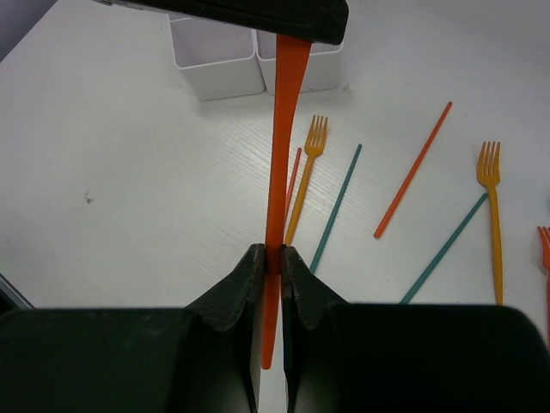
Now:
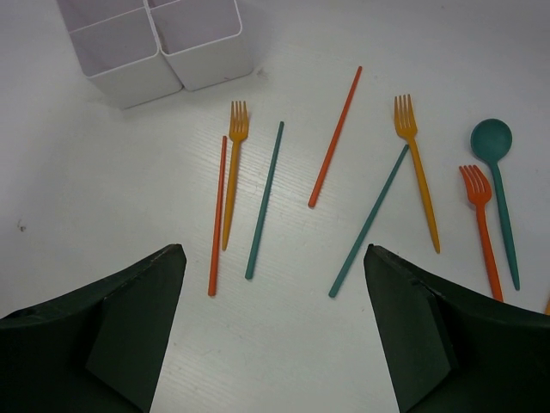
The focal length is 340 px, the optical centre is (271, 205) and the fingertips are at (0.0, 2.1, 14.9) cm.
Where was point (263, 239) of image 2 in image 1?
[322, 259]
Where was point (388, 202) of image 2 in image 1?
[456, 248]
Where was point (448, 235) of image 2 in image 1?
[512, 295]
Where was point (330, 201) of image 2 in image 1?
[396, 236]
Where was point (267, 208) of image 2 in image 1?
[331, 230]
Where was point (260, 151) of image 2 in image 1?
[333, 171]
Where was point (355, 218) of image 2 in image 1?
[419, 258]
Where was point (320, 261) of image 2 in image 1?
[376, 293]
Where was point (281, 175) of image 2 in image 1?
[350, 199]
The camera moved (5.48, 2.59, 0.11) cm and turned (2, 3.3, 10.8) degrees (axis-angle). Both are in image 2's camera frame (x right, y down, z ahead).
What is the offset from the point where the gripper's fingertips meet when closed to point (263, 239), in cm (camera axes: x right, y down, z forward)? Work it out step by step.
In image 1: (322, 259)
Lens distortion: small
Corrected for the turn = (322, 259) rotated by (-2, -3.3, -10.8) degrees = (313, 262)
Disparity in x = 313 − 263 = 50 px
Pixels from centre = 313 − 271 = 42 px
Depth = (focal length × move right − pixels from centre × move ahead) ÷ disparity = (340 × 5.48 − 42 × 0.11) ÷ 50 = (1863.2 − 4.62) ÷ 50 = 1858.58 ÷ 50 = 37.2 cm
Right of the camera = (x − centre x) × depth ÷ focal length = (263 − 271) × 37.2 ÷ 340 = -0.9 cm
Down from the camera = (y − centre y) × depth ÷ focal length = (239 − 205) × 37.2 ÷ 340 = 3.7 cm
From the fingertips = (right, down, depth) − fingertips = (-0.9, 3.7, 37.2) − (0.0, 2.1, 14.9) = (-0.9, 1.6, 22.3) cm
Is that point where the fingertips would close? no
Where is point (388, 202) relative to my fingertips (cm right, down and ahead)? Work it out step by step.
In image 1: (456, 248)
Lens distortion: small
Corrected for the turn = (456, 248) rotated by (-2, -3.3, -10.8) degrees = (438, 226)
Disparity in x = 438 − 388 = 50 px
Pixels from centre = 438 − 271 = 167 px
Depth = (focal length × move right − pixels from centre × move ahead) ÷ disparity = (340 × 5.48 − 167 × 0.11) ÷ 50 = (1863.2 − 18.37) ÷ 50 = 1844.83 ÷ 50 = 36.9 cm
Right of the camera = (x − centre x) × depth ÷ focal length = (388 − 271) × 36.9 ÷ 340 = 12.7 cm
Down from the camera = (y − centre y) × depth ÷ focal length = (202 − 205) × 36.9 ÷ 340 = -0.3 cm
From the fingertips = (right, down, depth) − fingertips = (12.7, -0.3, 36.9) − (0.0, 2.1, 14.9) = (12.7, -2.4, 22.0) cm
Is that point where the fingertips would close? no
